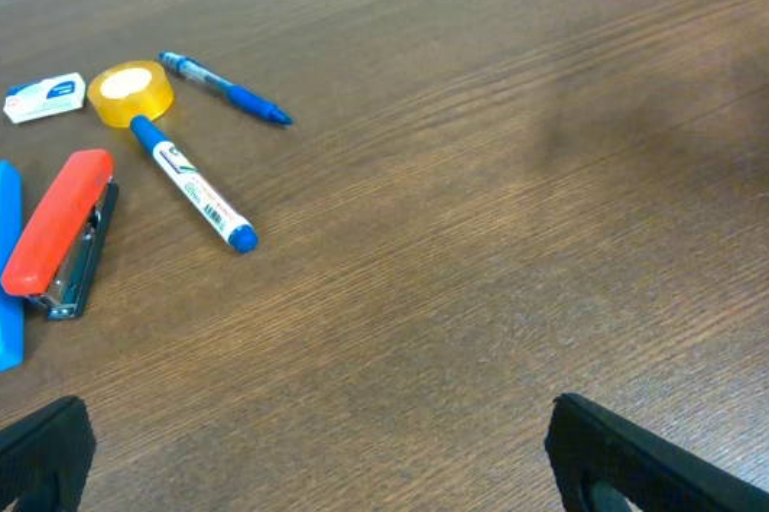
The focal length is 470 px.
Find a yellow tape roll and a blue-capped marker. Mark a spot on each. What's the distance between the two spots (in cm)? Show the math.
Yellow tape roll: at (130, 91), depth ≈ 32.0 cm
Blue-capped marker: at (233, 227), depth ≈ 24.9 cm
Gap in the image plane ≈ 12.9 cm
Depth gap = 32.0 − 24.9 = 7.1 cm
Total distance = √(gap in the image plane² + depth gap²) = √(12.9² + 7.1²) = 14.7 cm
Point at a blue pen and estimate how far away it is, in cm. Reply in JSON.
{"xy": [253, 104], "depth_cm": 31.5}
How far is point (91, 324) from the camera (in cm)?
24.1
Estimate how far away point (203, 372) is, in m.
0.220
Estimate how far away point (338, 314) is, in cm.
22.9
